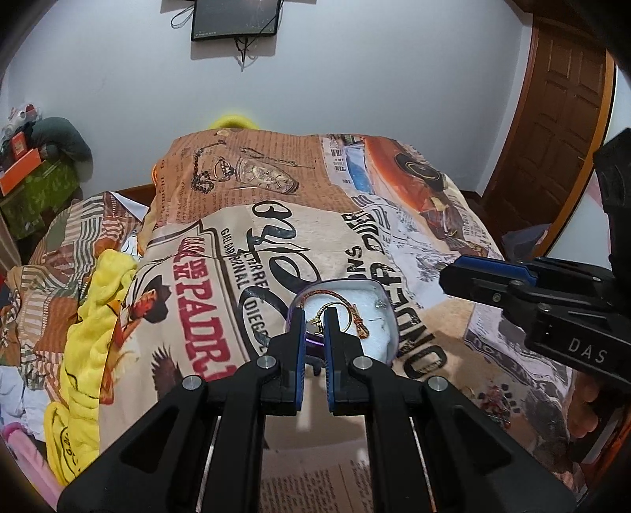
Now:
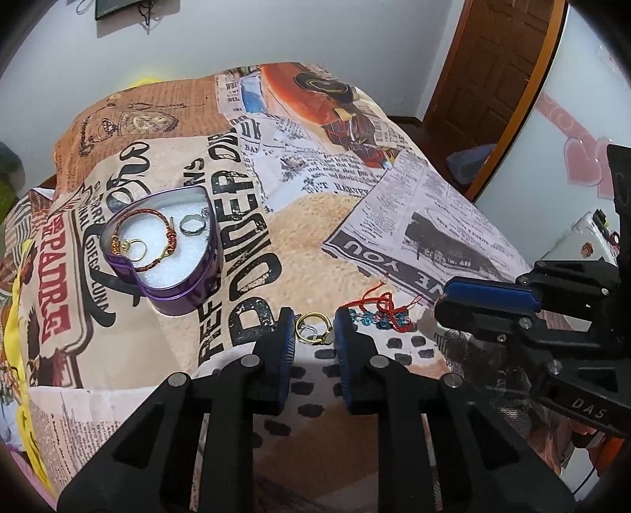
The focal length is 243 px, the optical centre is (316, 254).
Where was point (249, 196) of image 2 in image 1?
[398, 289]
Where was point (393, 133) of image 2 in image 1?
[477, 227]
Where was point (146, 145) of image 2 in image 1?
[287, 209]
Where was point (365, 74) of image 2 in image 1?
[437, 149]
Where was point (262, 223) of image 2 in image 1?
[416, 317]
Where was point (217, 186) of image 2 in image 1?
[376, 277]
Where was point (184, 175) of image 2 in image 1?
[348, 260]
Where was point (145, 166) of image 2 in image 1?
[292, 233]
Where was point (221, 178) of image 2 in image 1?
[378, 270]
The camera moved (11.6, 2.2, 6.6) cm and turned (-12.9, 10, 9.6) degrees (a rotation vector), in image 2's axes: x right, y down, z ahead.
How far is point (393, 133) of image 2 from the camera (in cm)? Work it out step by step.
In image 1: (477, 227)
Lens distortion: too large to triangulate
Depth by eye ≈ 46.1 cm
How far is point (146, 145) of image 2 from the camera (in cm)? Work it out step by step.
In image 1: (287, 209)
Lens distortion: too large to triangulate
Depth by eye ≈ 24.6 cm
